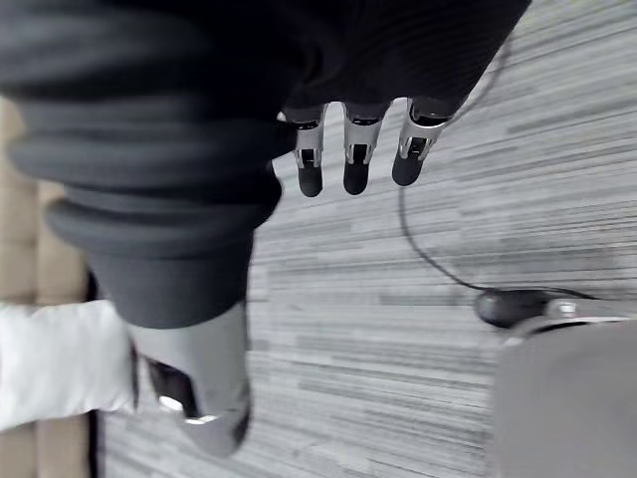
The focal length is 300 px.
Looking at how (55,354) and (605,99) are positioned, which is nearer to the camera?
(605,99)

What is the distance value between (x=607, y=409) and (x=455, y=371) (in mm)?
414

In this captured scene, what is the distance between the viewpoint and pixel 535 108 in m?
0.523

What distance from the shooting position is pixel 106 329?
102.6 cm

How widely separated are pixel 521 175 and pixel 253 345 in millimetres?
705

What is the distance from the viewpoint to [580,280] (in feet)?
1.562

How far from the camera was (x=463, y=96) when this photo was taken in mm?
88

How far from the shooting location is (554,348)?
0.223 metres

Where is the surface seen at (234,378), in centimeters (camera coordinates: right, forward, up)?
(-2.9, 11.6, -5.0)

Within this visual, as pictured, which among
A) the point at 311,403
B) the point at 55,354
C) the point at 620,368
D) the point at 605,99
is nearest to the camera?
the point at 620,368

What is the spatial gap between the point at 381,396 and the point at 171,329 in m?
0.633

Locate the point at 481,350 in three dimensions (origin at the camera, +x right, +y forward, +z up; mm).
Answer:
(306, 539, -178)

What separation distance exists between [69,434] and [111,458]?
6.81 inches

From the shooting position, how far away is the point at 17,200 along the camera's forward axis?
1.028 metres

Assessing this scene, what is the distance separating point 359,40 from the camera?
0.050 metres

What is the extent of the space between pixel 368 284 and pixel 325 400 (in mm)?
283

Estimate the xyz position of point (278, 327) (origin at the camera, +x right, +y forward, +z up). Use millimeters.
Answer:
(-82, 767, -196)

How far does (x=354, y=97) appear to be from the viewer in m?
0.066

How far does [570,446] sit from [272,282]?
66.7 centimetres

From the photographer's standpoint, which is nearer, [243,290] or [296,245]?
[243,290]

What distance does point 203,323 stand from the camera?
0.088 m

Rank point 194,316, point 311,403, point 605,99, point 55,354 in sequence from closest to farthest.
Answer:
point 194,316
point 605,99
point 311,403
point 55,354

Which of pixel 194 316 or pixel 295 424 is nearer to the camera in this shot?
pixel 194 316
